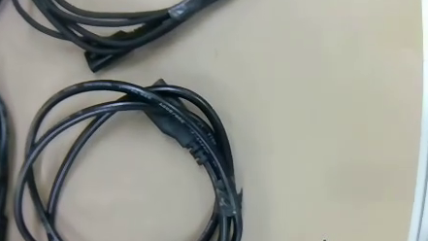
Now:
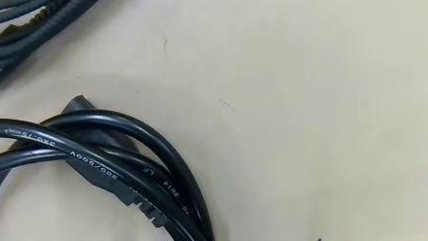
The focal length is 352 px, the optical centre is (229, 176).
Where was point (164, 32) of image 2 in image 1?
[215, 48]
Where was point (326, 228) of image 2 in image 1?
[310, 184]
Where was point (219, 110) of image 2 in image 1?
[244, 97]
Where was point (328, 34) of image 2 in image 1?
[313, 57]
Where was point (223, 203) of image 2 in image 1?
[242, 158]
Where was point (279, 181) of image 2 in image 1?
[279, 146]
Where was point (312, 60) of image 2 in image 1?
[303, 72]
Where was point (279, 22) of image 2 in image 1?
[283, 48]
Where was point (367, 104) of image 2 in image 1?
[337, 101]
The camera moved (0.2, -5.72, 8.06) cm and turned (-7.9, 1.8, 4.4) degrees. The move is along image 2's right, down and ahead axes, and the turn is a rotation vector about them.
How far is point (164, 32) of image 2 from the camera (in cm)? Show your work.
Same point in image 1: (215, 48)
Lens distortion: too large to triangulate
Estimated depth ≈ 12.9 cm
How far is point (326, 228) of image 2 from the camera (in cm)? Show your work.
Same point in image 1: (310, 184)
Lens distortion: small
With the camera's turn undone = (310, 184) rotated by (7.9, -1.8, -4.4) degrees = (298, 130)
Parallax in y = 130 − 228 = -98 px
Pixels from centre = 130 − 176 = -46 px
Depth = (focal length × move down − pixels from centre × move ahead) / parallax = (352 × (-5.72) − (-46) × 8.06) / (-98) = (-2013.44 − (-370.76)) / (-98) = -1642.68 / (-98) = 16.8 cm
